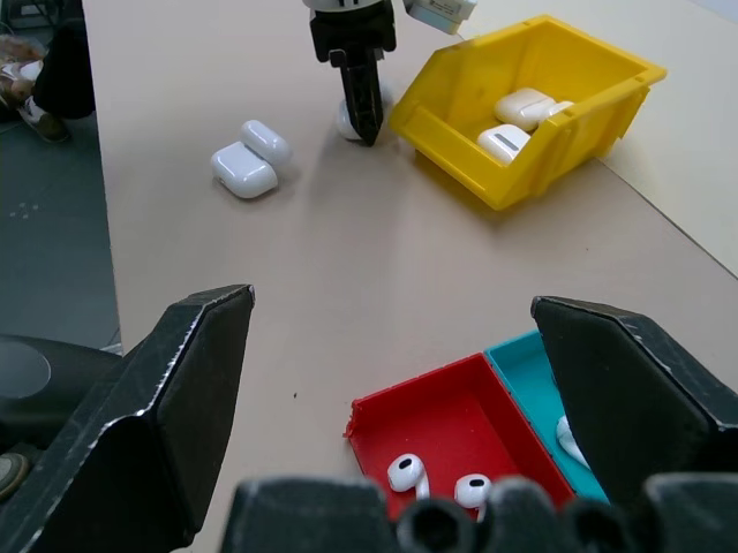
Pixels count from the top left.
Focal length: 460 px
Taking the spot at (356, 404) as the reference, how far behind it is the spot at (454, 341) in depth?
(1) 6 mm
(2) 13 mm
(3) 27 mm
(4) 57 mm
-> 4
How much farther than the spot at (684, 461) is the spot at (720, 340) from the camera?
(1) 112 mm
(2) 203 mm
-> 2
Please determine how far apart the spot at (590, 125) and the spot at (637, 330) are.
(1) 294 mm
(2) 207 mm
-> 1
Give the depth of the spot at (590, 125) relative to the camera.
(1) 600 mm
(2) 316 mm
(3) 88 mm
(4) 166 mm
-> 2
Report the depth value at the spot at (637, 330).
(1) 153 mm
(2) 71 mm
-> 2
